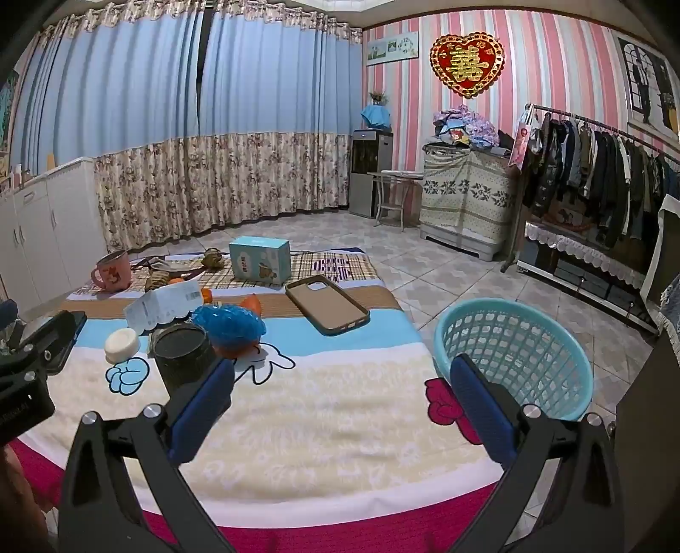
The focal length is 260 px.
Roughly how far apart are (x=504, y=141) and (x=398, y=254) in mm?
1342

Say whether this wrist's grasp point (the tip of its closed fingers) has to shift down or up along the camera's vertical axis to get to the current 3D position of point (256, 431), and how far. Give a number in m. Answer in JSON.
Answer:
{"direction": "down", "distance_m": 0.101}

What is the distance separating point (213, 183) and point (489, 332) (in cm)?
250.4

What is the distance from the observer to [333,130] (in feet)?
8.87

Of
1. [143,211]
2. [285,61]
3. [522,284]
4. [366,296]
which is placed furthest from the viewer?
[285,61]

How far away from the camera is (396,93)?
2.42 metres

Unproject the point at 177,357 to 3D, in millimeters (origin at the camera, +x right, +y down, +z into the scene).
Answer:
(-135, 64, 179)

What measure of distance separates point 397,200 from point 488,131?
1.29 m

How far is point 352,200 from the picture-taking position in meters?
3.05

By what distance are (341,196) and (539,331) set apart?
3011 mm

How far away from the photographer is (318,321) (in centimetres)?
34.7

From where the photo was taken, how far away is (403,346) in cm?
31.9

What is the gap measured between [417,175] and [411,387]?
7.699 feet

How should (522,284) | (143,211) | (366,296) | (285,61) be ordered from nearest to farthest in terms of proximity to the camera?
(366,296) < (522,284) < (143,211) < (285,61)

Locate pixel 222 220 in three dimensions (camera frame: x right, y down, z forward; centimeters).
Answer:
(-117.7, -59.0, 237.2)

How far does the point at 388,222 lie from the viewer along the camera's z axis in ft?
9.03

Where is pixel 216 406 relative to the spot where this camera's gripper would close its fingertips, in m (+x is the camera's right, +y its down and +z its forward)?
(-0.046, 0.009, -0.050)

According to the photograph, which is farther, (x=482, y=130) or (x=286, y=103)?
(x=286, y=103)

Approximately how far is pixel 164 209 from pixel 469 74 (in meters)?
3.17

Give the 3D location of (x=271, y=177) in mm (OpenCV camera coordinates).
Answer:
(-724, -1071, 2533)

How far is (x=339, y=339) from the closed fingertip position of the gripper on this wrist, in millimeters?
204

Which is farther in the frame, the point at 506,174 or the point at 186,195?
the point at 186,195

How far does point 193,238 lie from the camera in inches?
86.80

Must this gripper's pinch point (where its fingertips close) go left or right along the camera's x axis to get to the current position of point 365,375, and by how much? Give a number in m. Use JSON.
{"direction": "right", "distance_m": 0.025}

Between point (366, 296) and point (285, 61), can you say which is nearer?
point (366, 296)

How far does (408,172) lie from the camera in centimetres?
228.2

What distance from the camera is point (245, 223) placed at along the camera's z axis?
2618 mm
